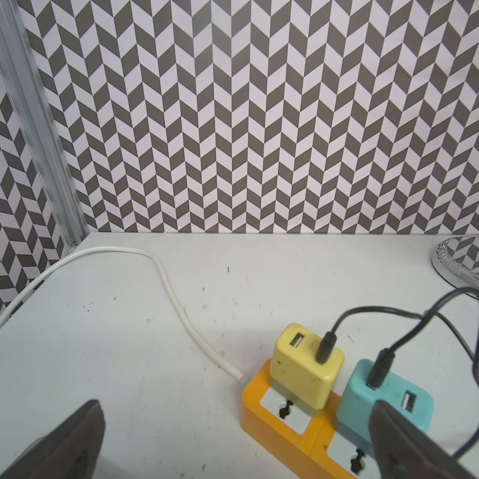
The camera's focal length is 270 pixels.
Operator: Right or left: which way to slide the gripper toward the yellow charger at pixel x=306, y=369?
Robot: right
Operator: If we only count the gripper's forward direction, how far is the yellow charger at pixel x=306, y=369 from the fingertips, in inches?
Robot: 2.3
